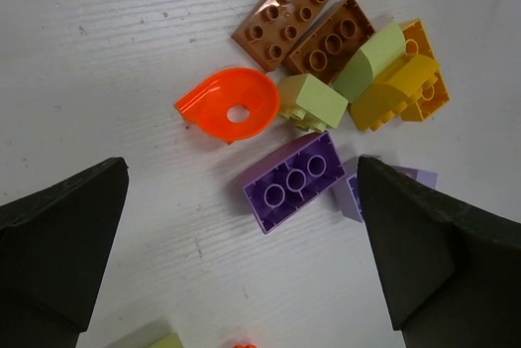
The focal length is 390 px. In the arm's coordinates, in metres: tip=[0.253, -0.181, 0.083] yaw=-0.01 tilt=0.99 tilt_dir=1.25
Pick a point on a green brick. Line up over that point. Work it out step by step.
Green brick: pixel (309, 102)
Where the gripper would land: (188, 156)
Gap right in the picture ≈ 0.060 m
Gap up in the picture ≈ 0.030 m
Picture right, in the arm's axes = (cos(yaw), sin(yaw)) = (cos(-0.01), sin(-0.01)) = (1.000, -0.010)
Picture up, in the arm's axes = (-sin(yaw), cos(yaw)) = (0.010, 1.000)
Move = gap right × picture right + gap up × picture up = 0.060 × (1.000, -0.010) + 0.030 × (0.010, 1.000) = (0.060, 0.029) m
Goal = tip + move = (0.253, -0.181) + (0.060, 0.029) = (0.313, -0.152) m
Distance to move = √(0.060² + 0.029²) = 0.067 m
Lined up before the move (within 0.02 m)? 0.067 ≥ 0.02, so no
